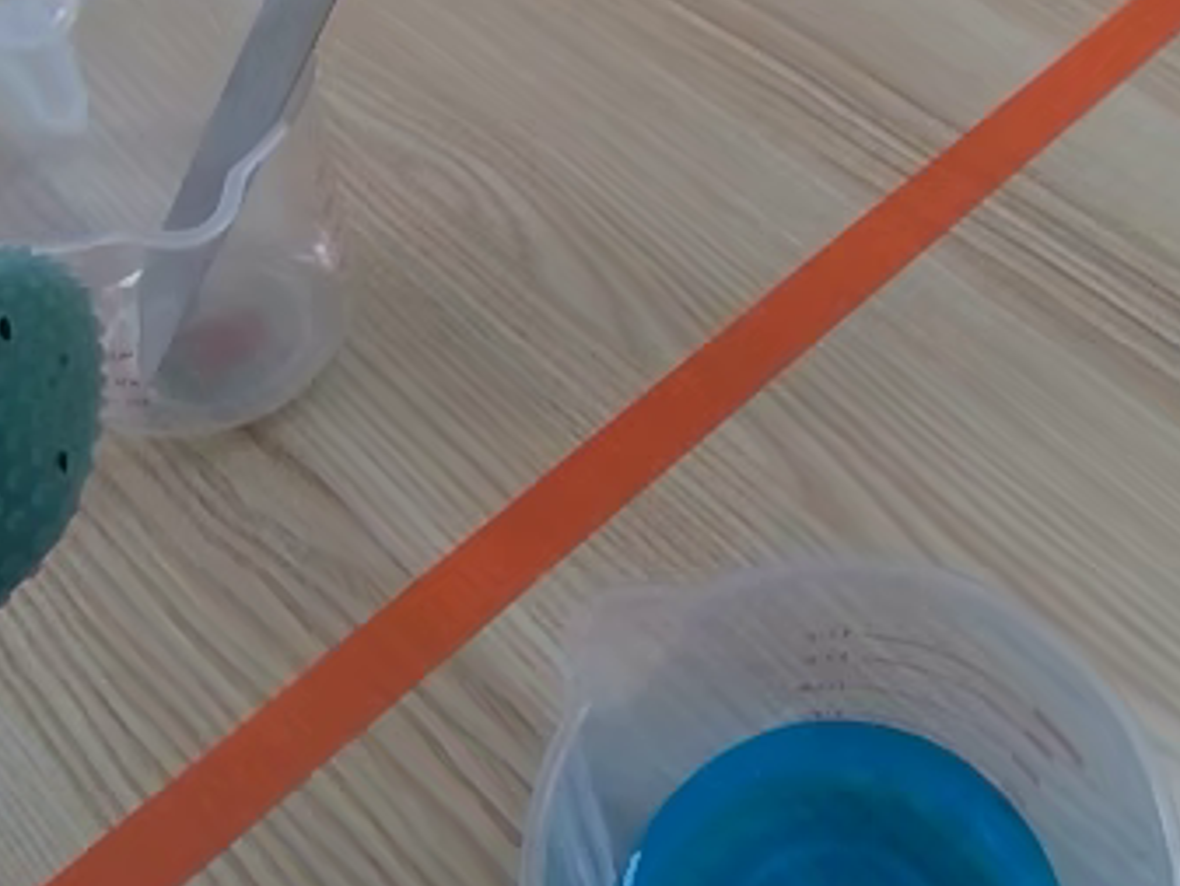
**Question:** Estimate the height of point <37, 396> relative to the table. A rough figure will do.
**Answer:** 21 centimetres.

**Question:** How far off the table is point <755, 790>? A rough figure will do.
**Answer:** 4 centimetres.

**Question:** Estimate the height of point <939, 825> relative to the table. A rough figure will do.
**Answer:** 3 centimetres.

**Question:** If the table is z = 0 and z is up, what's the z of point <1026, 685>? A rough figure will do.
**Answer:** 8 centimetres.

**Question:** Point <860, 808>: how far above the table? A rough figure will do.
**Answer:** 3 centimetres.

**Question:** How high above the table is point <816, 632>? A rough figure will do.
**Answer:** 8 centimetres.

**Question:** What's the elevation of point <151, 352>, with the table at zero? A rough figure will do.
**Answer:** 5 centimetres.

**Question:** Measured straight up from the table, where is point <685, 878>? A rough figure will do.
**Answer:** 3 centimetres.

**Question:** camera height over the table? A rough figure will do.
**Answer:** 29 centimetres.

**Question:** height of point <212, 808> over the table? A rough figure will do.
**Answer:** 0 centimetres.

